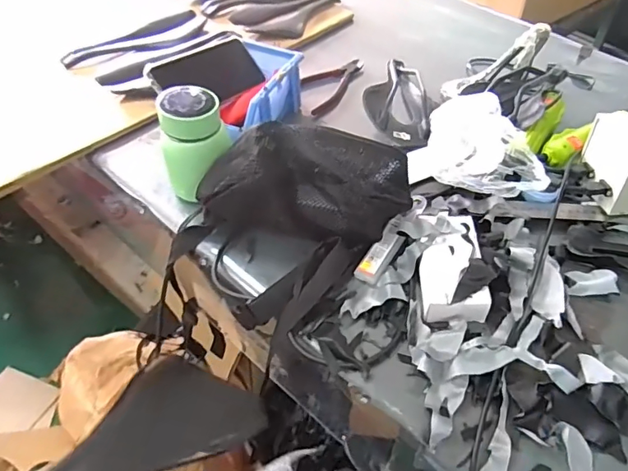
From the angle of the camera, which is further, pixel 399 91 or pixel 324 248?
pixel 399 91

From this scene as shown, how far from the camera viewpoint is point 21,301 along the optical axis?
5.446ft

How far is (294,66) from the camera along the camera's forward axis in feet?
2.276

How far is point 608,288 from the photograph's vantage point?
0.487m

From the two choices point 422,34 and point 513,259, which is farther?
point 422,34

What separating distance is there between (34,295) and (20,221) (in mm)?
334

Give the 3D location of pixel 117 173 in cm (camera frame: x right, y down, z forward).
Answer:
(-24.7, -8.1, 66.3)

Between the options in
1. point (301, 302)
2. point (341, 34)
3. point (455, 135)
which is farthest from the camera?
point (341, 34)

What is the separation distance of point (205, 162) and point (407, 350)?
31.7 centimetres

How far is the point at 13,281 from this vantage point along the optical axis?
1.704m

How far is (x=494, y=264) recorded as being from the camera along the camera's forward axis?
19.33 inches

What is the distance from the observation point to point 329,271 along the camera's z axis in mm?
485

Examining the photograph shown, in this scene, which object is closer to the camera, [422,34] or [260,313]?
[260,313]

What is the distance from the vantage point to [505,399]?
0.420 metres

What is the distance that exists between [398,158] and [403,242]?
0.312 feet

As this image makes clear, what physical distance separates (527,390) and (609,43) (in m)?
2.588

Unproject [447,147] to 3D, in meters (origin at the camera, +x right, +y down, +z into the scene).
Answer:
(0.170, -0.111, 0.593)

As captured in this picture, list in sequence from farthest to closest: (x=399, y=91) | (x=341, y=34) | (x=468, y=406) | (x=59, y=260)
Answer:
(x=59, y=260)
(x=341, y=34)
(x=399, y=91)
(x=468, y=406)

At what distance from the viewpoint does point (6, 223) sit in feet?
6.127

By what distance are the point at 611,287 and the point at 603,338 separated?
0.058 meters

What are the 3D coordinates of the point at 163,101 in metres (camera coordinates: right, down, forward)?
(-0.156, -0.143, 0.542)

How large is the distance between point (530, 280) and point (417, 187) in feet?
0.567

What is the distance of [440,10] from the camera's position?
3.291 feet
